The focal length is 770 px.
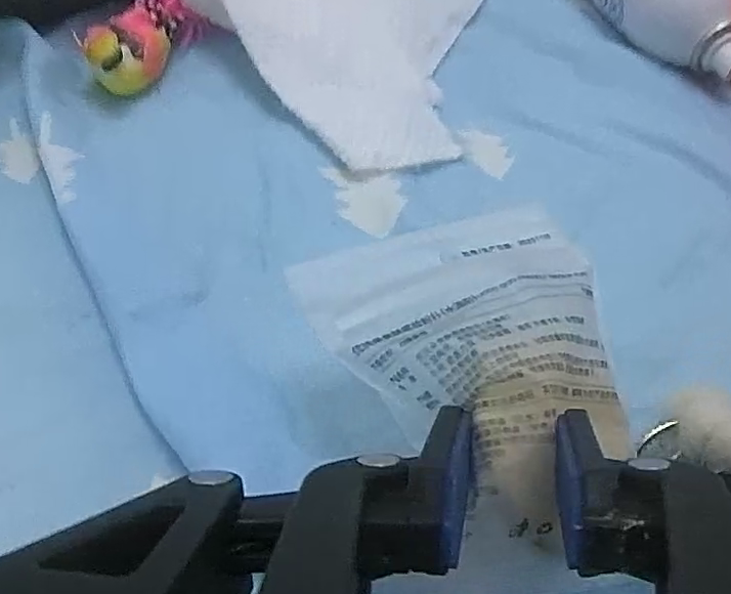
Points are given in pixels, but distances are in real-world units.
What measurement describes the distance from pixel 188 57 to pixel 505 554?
23.5cm

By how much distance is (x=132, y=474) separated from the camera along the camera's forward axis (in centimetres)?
20.6

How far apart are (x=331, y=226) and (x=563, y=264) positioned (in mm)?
95

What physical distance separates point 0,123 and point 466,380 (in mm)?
216

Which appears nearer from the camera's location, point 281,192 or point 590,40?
point 281,192

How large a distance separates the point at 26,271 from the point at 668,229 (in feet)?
0.76

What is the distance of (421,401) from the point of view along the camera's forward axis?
16.6cm

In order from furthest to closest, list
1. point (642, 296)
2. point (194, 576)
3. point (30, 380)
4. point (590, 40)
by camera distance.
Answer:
1. point (590, 40)
2. point (642, 296)
3. point (30, 380)
4. point (194, 576)

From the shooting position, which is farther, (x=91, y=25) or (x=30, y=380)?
(x=91, y=25)

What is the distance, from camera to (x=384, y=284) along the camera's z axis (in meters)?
0.18

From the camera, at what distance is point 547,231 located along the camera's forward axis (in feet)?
0.66

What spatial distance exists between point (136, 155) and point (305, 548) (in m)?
0.22

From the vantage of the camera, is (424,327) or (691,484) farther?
(424,327)

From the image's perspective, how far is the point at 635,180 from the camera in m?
0.29

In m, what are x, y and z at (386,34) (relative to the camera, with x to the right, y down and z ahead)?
(0.007, -0.112, 0.316)

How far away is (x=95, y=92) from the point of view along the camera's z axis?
284mm

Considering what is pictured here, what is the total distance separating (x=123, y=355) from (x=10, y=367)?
38 millimetres

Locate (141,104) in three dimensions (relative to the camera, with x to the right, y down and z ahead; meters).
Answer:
(-0.089, -0.073, 0.285)

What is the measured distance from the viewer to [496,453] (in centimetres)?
15.3

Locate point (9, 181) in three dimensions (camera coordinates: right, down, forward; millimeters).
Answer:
(-133, -39, 258)

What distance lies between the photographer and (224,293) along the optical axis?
0.24 meters

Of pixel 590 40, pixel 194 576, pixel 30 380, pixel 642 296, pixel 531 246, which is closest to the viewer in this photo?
pixel 194 576

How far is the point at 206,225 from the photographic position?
255 millimetres
